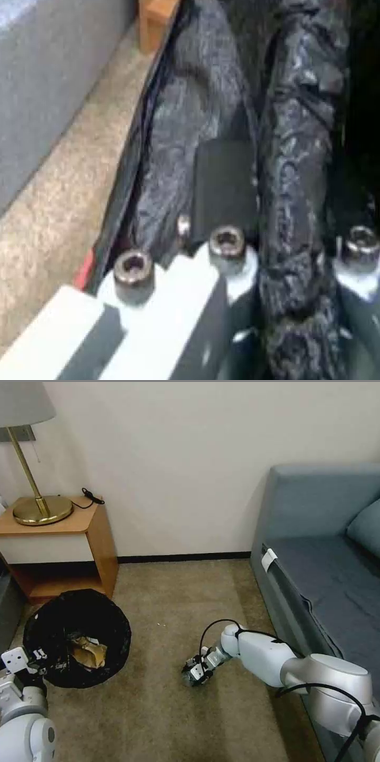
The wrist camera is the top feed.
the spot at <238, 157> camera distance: 110 mm.
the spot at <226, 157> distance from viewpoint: 110 mm.
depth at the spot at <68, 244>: 546 mm.
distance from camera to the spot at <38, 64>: 549 mm.
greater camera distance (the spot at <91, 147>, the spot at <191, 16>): The spot at <91, 147>.
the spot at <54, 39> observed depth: 567 mm.
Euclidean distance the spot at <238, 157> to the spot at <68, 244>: 463 mm.
